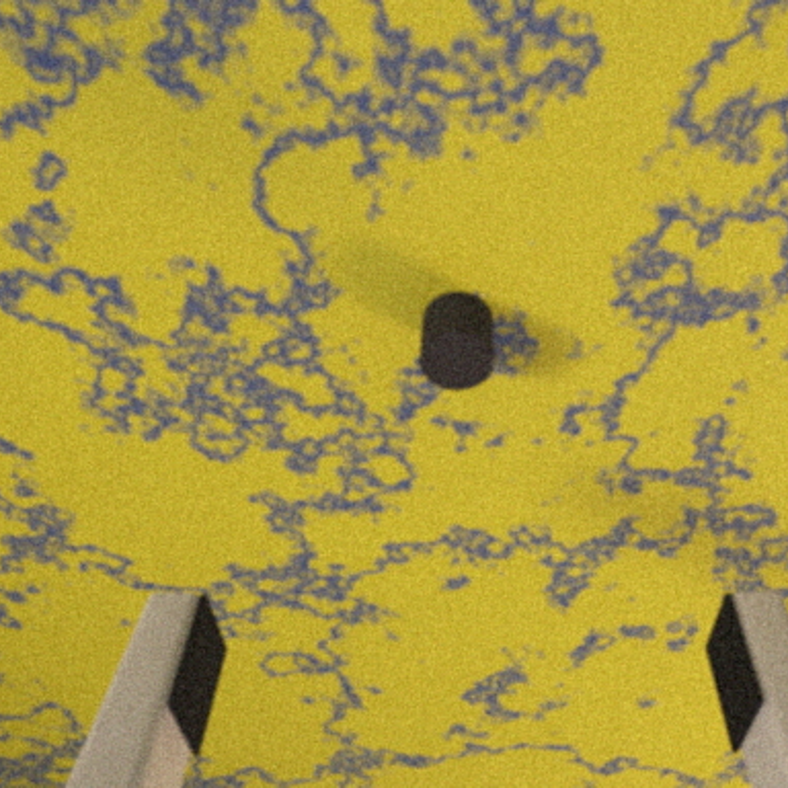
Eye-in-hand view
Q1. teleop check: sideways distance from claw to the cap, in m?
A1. left 0.002 meters

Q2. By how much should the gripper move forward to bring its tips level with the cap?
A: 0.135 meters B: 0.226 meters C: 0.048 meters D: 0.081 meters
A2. C

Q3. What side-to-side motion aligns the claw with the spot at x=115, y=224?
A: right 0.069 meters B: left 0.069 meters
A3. B

